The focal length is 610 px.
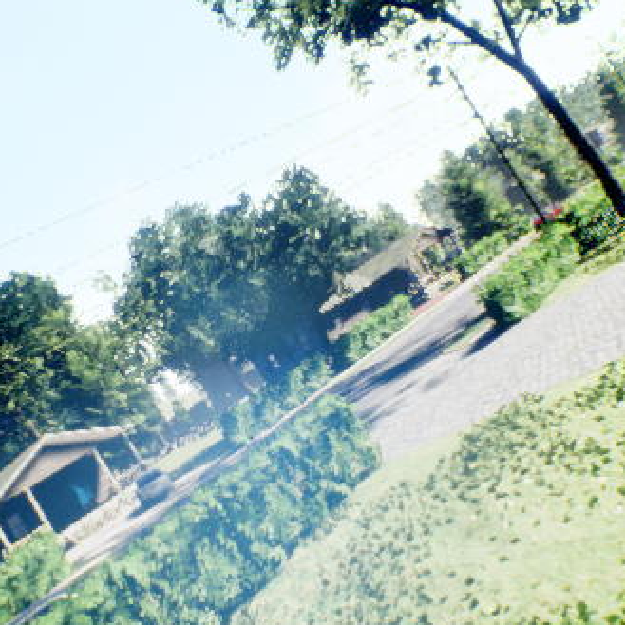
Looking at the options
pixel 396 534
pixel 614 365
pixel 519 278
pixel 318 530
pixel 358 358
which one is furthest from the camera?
pixel 358 358

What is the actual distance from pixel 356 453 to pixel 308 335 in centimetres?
4334

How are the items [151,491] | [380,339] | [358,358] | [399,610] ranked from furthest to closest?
[380,339]
[358,358]
[151,491]
[399,610]

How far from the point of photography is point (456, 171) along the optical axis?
68182mm

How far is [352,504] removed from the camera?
1215 cm

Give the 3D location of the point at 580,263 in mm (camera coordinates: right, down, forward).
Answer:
(11227, -1928, 27970)

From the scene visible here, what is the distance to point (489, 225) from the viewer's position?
67694 mm

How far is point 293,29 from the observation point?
106 feet

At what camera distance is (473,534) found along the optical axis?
786 centimetres

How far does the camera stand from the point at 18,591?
2236 centimetres

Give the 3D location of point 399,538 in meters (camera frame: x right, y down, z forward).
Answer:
(1.21, 3.25, 8.65)

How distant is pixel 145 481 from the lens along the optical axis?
32.1 metres

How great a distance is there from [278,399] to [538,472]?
29593 mm

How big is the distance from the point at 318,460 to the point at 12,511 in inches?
1278

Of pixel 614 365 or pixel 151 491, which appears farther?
pixel 151 491

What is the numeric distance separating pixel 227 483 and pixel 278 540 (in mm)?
1673

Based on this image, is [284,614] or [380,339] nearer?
[284,614]

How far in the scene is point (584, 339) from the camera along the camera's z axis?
44.8 feet

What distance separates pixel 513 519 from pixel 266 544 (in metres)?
5.35

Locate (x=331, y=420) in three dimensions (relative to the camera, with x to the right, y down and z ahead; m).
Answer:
(0.38, 2.53, 13.87)

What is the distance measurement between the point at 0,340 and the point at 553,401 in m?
59.0

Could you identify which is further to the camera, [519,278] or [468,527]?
[519,278]

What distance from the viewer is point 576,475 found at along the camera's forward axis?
7.47m
